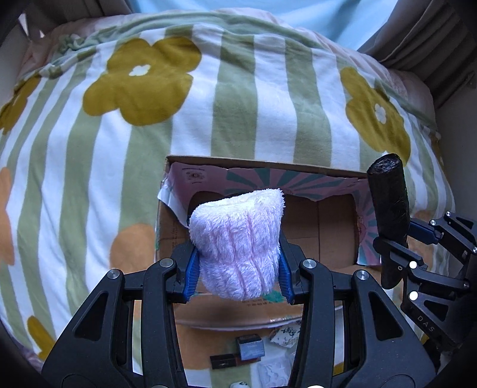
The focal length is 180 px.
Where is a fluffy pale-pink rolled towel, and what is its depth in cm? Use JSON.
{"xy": [238, 239], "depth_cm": 8.8}
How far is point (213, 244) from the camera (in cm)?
9.0
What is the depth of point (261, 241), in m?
0.091
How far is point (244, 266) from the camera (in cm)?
9.0
